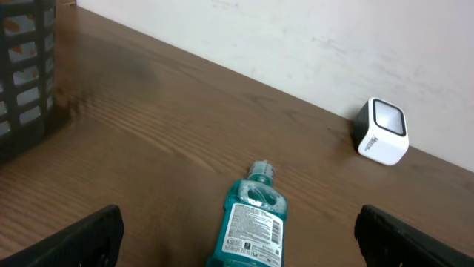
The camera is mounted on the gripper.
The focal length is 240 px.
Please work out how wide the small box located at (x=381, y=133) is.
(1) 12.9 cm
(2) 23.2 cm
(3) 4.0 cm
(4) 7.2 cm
1
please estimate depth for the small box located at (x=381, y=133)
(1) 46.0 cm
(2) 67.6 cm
1
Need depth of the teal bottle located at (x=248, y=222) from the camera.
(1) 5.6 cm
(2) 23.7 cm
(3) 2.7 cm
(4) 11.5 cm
2
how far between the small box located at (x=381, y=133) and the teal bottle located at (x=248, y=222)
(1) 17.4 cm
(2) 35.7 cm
2
